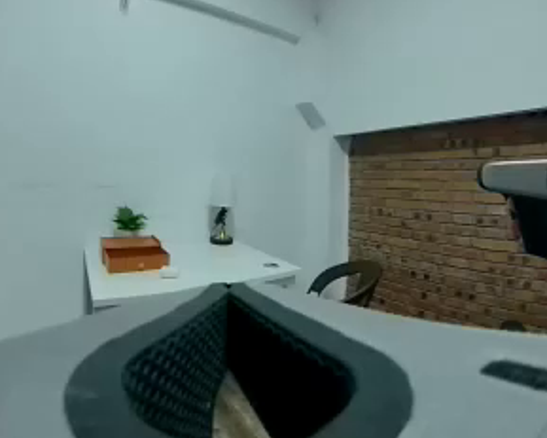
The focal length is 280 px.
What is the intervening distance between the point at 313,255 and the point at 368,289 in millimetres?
724

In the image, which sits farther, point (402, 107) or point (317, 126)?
point (317, 126)

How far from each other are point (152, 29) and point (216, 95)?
0.535m

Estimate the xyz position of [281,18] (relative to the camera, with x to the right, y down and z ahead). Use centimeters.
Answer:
(9.9, -137.8, 168.2)

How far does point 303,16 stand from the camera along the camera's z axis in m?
1.810

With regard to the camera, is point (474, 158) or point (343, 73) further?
point (343, 73)

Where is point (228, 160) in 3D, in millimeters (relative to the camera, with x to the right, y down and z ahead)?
(-264, -342, 1644)

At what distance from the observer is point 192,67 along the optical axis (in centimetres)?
140.4

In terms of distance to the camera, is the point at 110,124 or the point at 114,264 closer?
the point at 114,264

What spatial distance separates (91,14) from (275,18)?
121.2 centimetres

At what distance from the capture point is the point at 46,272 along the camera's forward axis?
1119 millimetres

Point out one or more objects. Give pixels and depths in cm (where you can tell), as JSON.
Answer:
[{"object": "box", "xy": [135, 253]}, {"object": "desk", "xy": [194, 272], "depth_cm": 111.5}]

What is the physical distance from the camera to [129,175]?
130.0 cm

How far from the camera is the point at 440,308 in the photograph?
5.510ft

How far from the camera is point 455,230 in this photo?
5.193 feet

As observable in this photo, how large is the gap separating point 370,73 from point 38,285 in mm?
2220

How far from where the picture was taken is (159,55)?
1.275m

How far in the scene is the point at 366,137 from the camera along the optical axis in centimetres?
196.3
